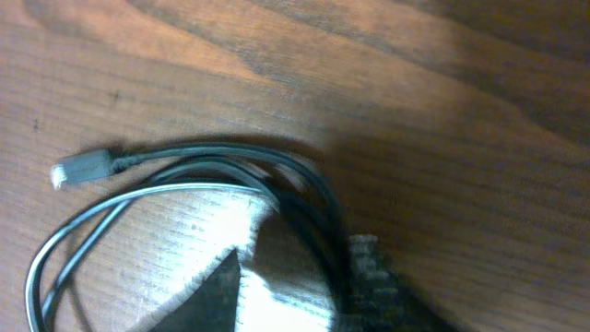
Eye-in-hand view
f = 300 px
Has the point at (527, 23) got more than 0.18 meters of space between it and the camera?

no

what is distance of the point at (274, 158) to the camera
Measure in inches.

approximately 3.9 inches

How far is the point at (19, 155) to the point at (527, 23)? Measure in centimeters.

approximately 18.4 centimeters

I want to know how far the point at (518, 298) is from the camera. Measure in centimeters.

approximately 8.9 centimeters

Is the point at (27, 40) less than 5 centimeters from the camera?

no

